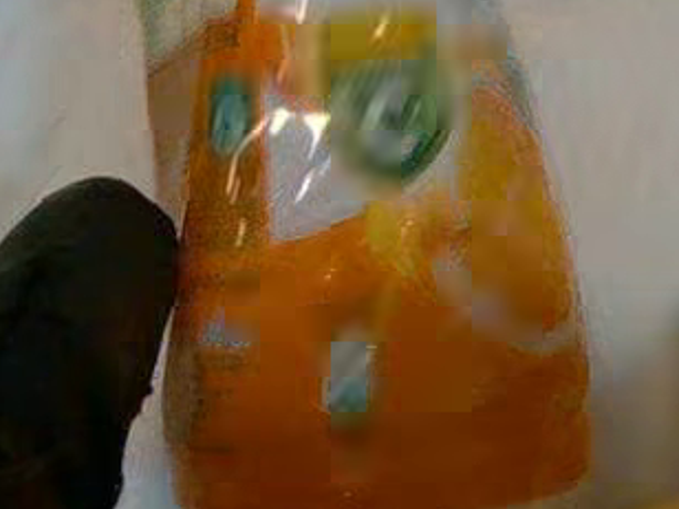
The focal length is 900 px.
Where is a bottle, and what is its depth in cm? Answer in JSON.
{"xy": [380, 364], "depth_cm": 9.1}
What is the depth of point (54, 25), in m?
0.14
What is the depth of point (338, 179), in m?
0.09
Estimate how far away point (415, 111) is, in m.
0.10
